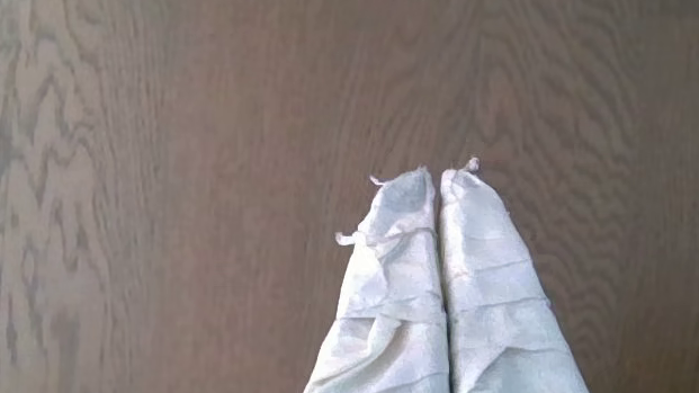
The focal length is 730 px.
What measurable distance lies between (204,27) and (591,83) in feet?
1.052

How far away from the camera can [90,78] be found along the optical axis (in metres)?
0.615

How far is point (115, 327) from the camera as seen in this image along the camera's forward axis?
60.8 cm

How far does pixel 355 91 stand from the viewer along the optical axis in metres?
0.606

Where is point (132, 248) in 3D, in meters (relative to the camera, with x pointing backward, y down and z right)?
(-0.609, 0.043, -0.180)

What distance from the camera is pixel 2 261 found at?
2.017ft

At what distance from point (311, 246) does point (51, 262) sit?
0.718 feet

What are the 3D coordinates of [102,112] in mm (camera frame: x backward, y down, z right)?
(-614, -70, -204)

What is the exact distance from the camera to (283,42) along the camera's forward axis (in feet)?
2.003

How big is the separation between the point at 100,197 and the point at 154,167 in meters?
0.052

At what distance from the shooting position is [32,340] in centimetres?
61.2

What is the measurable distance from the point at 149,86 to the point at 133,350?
221mm

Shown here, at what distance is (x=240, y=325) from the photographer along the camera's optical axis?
60.3cm

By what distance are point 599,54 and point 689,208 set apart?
0.474 feet

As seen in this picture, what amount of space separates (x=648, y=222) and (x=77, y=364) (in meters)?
0.487

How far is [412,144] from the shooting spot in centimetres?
60.2

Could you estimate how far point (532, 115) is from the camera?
59.9cm

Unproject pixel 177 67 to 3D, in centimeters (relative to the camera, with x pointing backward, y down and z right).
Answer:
(-61.3, -10.7, -14.2)
